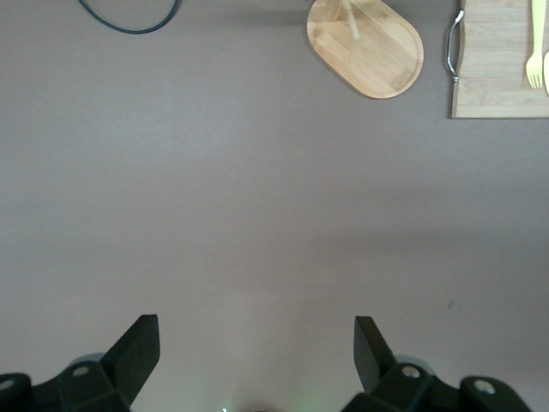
1. Does pixel (x=407, y=139) lie beyond 100 cm of the camera?
no
2. What's the z-distance of pixel (x=9, y=222) from the camera?
65.6 cm
3. Camera-to-pixel (x=401, y=124) range?
60.1 cm
4. What's the range from the camera to pixel (x=395, y=28)?
56.7 cm
5. What is the direct line distance between pixel (x=395, y=28) and pixel (x=194, y=188)?
45.6 cm
